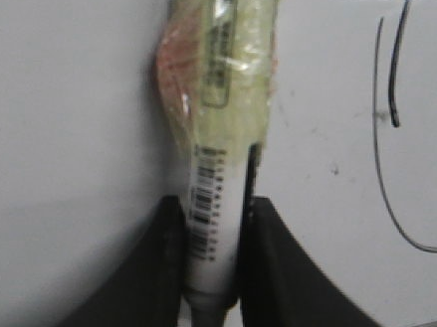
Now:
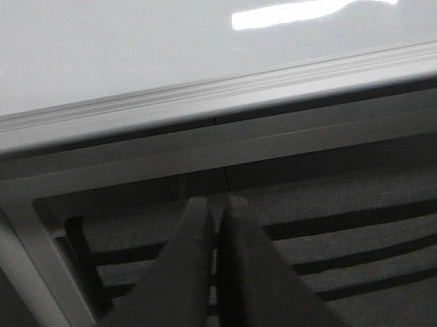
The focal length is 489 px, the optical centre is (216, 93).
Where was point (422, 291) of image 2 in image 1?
out of view
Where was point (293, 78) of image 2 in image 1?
out of view
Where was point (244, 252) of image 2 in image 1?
on the gripper
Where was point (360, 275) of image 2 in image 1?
out of view
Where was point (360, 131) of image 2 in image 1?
out of view
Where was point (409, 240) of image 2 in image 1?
out of view
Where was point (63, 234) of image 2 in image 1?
out of view
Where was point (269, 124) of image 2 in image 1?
out of view
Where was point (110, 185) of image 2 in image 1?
out of view
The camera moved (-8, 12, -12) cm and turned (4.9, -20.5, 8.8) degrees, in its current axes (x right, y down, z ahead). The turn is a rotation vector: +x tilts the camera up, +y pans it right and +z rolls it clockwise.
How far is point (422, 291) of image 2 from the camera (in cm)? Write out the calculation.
Same point in image 1: out of view, so can't triangulate
Depth ≈ 40.5 cm
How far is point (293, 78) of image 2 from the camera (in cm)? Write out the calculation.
Same point in image 1: out of view, so can't triangulate
Depth ≈ 25.0 cm
